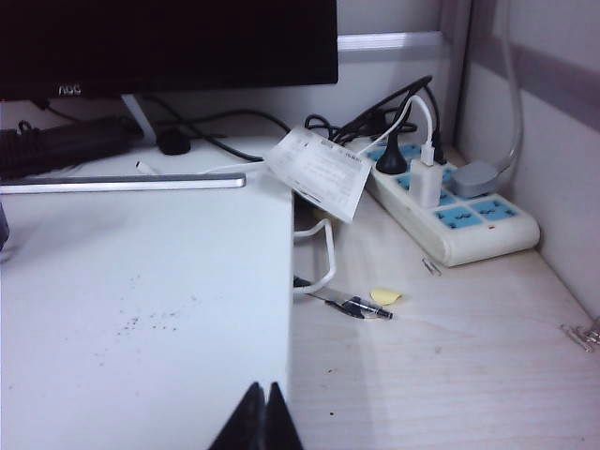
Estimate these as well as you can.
Q: If a tracker's offset is estimated x minus true x (rightward positive), and it put the estimate on the monitor when the truth was the power strip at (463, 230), is the offset positive or negative?
A: Negative
Q: From the camera's view, which of the two is not the leftmost: the monitor or the paper tag at (325, 172)?
A: The paper tag
Q: If the power strip slid straight away from the gripper, which way would it move across this image, left or right?
A: Right
